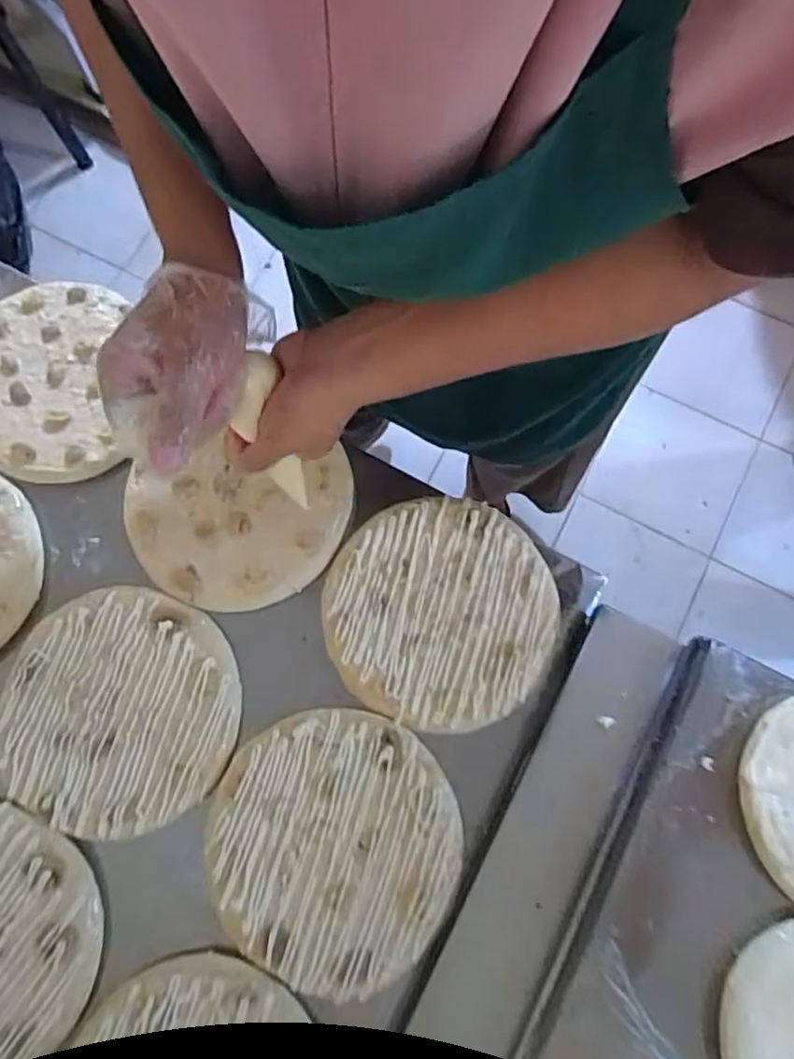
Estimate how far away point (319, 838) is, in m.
0.469
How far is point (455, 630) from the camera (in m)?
0.519
